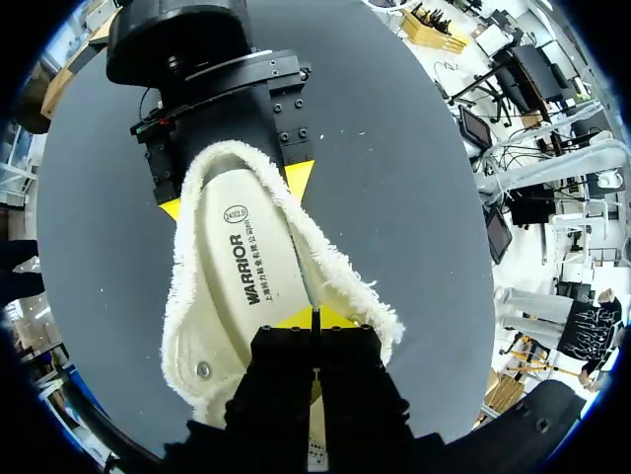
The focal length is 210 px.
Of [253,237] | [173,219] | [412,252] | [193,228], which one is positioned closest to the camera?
[193,228]

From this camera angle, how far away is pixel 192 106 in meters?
0.10

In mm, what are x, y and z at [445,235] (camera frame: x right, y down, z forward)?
(135, 4, 192)

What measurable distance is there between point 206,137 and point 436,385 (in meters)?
0.39

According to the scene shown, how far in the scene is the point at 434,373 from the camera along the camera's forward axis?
0.19 metres

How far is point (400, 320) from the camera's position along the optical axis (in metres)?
0.18

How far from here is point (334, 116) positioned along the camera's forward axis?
17.3 centimetres

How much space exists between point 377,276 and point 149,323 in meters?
0.22

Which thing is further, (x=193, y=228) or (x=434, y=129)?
(x=434, y=129)

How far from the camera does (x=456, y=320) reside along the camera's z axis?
0.638ft

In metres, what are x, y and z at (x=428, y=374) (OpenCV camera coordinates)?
(0.138, 0.178, 0.186)

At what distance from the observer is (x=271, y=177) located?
120 millimetres

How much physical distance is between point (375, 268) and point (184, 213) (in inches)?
5.96

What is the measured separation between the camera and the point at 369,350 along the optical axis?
7.0cm

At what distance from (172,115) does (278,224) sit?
10.6 centimetres

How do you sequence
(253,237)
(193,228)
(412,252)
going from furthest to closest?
1. (412,252)
2. (253,237)
3. (193,228)

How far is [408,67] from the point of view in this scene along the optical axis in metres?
0.20

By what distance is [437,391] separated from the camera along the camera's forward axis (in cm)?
19.0

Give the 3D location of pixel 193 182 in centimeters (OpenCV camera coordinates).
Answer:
(-7.7, -3.1, 11.0)

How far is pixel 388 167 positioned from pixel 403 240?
0.228 ft

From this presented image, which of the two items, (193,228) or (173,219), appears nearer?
(193,228)

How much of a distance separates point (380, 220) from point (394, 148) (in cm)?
7.5

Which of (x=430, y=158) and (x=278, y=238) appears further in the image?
(x=430, y=158)
